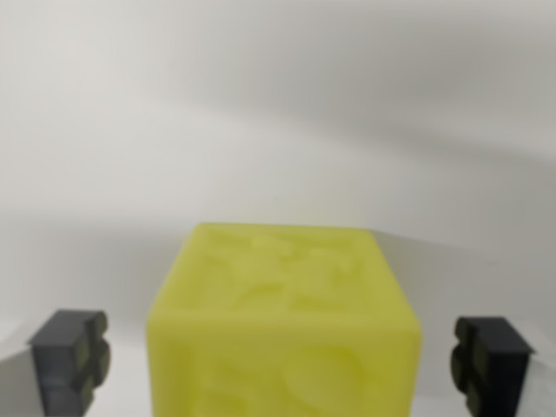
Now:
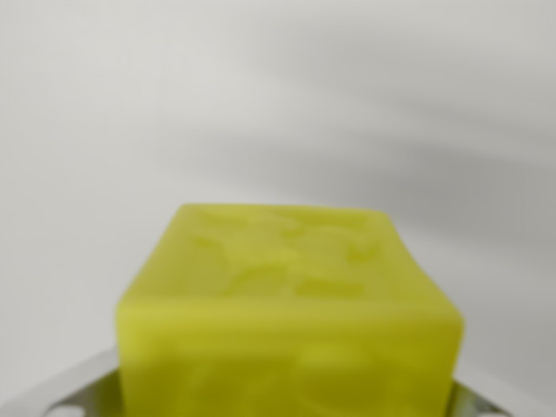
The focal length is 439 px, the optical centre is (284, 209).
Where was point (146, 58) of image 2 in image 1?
out of view
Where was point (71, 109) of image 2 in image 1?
out of view
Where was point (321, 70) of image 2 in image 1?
[363, 103]
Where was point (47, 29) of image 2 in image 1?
out of view
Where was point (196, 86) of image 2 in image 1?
[21, 146]
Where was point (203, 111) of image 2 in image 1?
[47, 210]
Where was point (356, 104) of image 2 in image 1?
[456, 192]
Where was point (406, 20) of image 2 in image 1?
out of view
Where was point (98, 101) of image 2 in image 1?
out of view
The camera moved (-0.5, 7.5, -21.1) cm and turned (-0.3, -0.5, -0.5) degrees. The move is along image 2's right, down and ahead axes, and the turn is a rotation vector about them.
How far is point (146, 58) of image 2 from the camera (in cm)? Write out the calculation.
Match in image 1: out of view, so can't triangulate
Estimated depth ~ 33.2 cm
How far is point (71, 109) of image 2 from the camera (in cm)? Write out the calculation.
Match in image 1: out of view, so can't triangulate
Estimated depth ~ 34.6 cm
